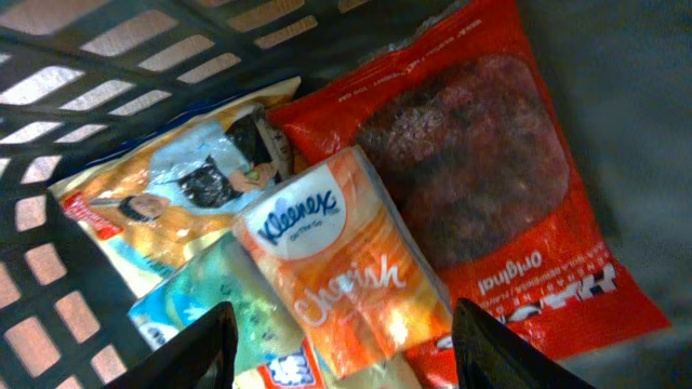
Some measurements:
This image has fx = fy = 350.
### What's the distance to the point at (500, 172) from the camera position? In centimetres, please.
About 15.2 cm

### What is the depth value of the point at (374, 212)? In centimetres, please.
About 13.2 cm

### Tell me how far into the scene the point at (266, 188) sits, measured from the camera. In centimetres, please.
About 15.2 cm

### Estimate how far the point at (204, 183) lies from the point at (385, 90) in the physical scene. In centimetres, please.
About 8.8 cm

